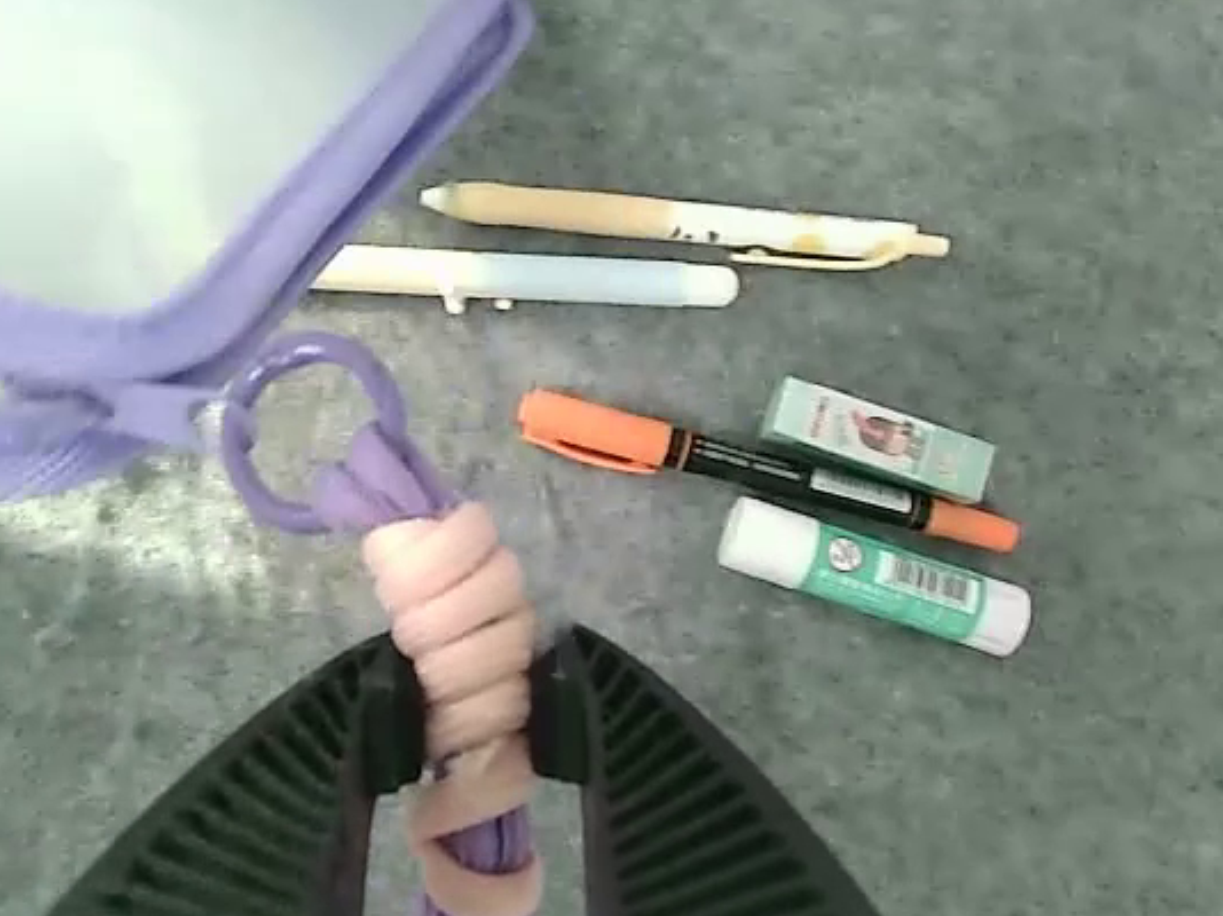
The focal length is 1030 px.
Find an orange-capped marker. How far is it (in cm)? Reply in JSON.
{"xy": [766, 468], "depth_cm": 27.6}
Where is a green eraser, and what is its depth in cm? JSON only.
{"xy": [878, 436], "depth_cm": 27.0}
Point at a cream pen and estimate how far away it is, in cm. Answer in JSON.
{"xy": [685, 220], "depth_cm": 28.1}
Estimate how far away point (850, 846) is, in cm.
28.5
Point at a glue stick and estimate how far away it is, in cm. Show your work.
Location: (873, 575)
Endpoints: (725, 528), (1027, 629)
Size in the image = √((1027 - 725)² + (629 - 528)²) = 318 px
Real size ≈ 8.2 cm
Distance from the camera = focal length · real size / size in the image = 1030 · 8.2 / 318 = 26.6 cm
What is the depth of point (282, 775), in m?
0.103
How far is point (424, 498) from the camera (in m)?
0.132
